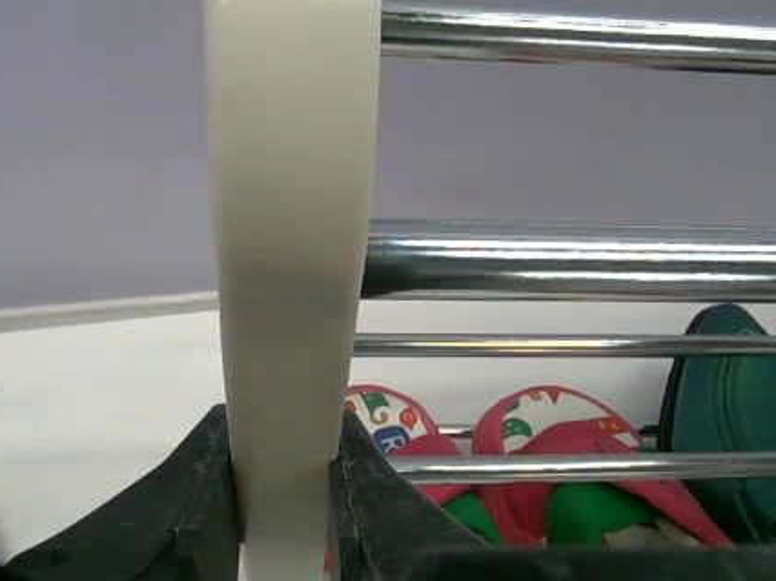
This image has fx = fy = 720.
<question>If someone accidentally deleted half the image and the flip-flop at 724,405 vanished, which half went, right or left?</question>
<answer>right</answer>
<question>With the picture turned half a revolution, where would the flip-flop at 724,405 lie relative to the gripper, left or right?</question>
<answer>left</answer>
